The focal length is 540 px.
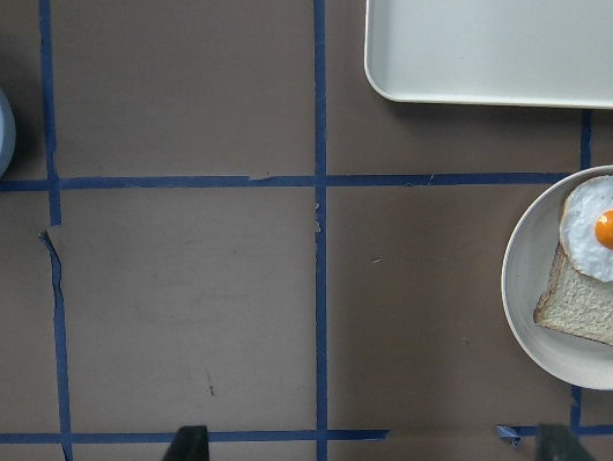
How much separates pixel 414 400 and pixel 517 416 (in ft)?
0.323

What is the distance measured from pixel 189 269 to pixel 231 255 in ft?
0.135

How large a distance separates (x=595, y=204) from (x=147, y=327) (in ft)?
1.350

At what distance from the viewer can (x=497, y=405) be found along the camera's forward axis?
493mm

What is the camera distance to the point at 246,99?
48.2cm

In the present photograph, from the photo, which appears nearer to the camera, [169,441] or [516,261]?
[516,261]

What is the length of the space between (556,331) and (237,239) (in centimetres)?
30.3

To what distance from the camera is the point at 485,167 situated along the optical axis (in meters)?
0.480

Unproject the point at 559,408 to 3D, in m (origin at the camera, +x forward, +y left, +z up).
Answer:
(0.491, -0.238, -0.167)

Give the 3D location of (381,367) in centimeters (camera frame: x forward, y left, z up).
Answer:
(49.3, -6.9, -12.8)

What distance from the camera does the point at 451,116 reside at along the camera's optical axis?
47.9 centimetres

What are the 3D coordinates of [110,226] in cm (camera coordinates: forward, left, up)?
(49.1, 17.7, 0.3)

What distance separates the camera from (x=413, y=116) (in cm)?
47.9

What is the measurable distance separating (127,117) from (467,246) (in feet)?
1.069

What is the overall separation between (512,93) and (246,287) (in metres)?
0.295

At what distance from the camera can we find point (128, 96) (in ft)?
1.587

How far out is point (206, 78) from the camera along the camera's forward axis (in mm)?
481

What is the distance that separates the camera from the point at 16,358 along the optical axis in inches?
19.70

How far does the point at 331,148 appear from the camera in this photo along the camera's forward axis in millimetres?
483
